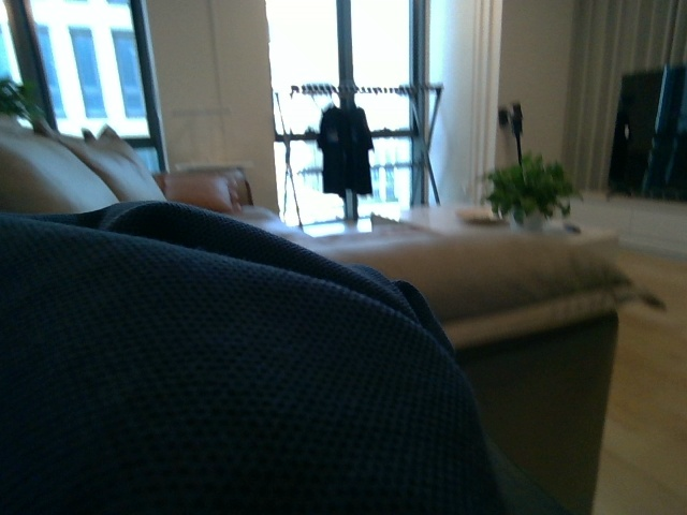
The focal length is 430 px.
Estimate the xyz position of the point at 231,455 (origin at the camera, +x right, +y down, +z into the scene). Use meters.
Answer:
(-0.016, 0.027, 0.059)

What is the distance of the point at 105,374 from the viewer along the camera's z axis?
0.06 metres

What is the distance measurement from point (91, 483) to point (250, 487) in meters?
0.02

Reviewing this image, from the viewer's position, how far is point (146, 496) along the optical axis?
56mm

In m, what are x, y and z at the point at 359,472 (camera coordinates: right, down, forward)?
(0.002, 0.030, 0.061)

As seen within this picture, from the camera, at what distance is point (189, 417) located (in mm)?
61

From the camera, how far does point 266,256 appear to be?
0.249 ft

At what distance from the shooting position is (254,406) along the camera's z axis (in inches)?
2.46

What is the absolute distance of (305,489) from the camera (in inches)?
2.31

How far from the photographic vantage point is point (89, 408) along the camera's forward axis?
0.201ft

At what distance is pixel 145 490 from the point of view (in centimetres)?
5.6

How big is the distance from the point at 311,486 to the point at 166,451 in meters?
0.02

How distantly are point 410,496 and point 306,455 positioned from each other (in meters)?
0.01

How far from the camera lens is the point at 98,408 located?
0.06m

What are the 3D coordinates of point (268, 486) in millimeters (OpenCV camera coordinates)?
(-10, 30, 58)
